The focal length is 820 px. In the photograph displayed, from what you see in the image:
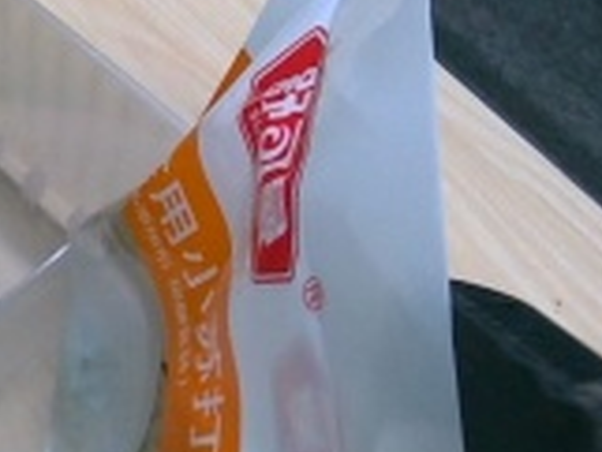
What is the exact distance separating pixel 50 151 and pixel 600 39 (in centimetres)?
140.9

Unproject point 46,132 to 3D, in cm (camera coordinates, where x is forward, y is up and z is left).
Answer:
(29.7, 3.6, 9.5)

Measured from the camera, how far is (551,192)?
392mm

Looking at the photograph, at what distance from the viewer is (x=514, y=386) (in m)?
0.086

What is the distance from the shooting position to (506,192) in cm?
38.5

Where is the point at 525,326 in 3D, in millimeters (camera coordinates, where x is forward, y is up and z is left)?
(92, -11, -22)

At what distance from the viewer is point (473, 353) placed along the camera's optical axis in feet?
0.305

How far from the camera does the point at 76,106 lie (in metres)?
0.270

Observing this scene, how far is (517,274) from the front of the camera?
0.365 metres

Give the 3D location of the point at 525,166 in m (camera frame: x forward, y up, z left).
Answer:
(0.395, 0.026, -0.095)

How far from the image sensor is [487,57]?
57.85 inches

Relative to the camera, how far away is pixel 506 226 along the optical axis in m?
0.376

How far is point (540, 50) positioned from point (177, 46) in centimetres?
122.8

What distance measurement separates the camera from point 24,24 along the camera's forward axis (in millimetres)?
258
